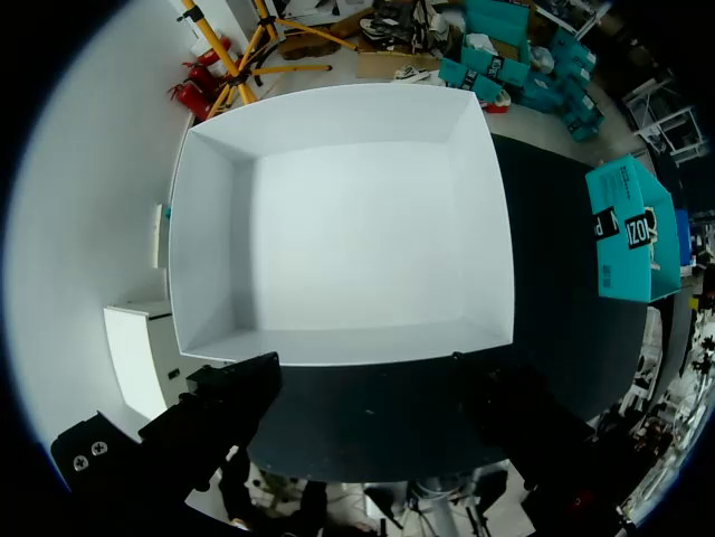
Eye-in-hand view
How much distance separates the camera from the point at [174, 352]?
60.1 centimetres
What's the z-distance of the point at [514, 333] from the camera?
34.5 centimetres
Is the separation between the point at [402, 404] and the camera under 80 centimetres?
yes
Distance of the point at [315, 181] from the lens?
33.5 centimetres
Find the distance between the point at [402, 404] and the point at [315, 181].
38.2 centimetres
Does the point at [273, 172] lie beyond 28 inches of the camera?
no
